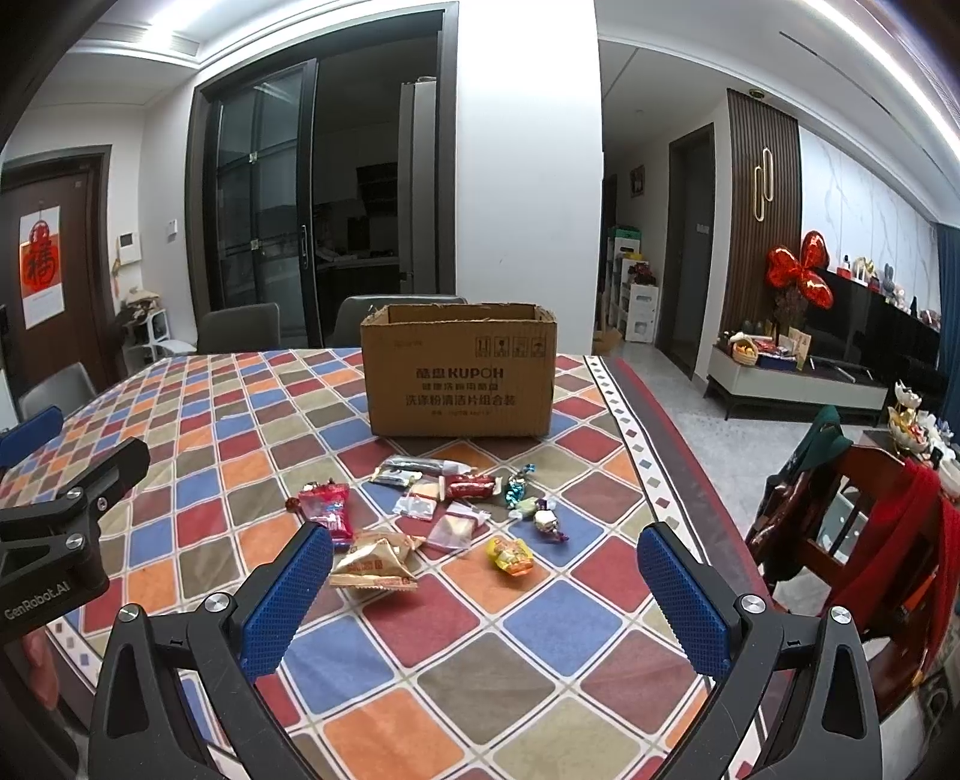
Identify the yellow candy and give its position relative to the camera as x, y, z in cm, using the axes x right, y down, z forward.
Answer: (2.0, 11.5, 28.4)
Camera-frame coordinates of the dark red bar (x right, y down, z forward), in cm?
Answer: (-1.6, 7.4, 36.7)
